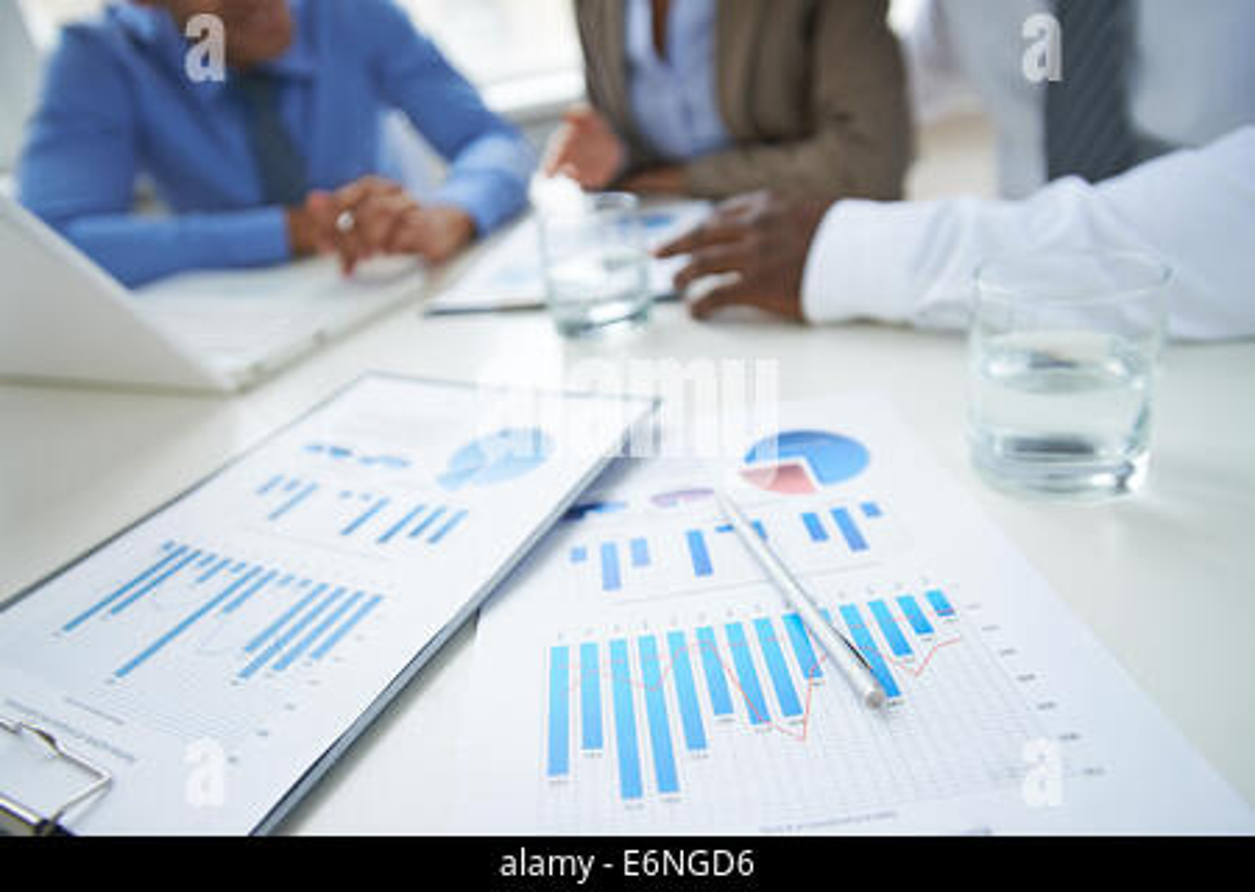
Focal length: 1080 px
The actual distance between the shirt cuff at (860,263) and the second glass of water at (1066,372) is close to 7.0 inches.
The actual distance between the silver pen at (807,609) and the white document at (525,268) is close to 18.6 inches.
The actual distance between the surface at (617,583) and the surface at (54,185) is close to 34.1 inches.
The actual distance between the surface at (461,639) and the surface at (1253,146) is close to 18.1 inches.
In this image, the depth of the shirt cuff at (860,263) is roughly 25.0 inches.
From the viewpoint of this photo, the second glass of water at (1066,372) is 19.1 inches away.
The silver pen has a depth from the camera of 16.4 inches.
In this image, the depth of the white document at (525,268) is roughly 32.3 inches.
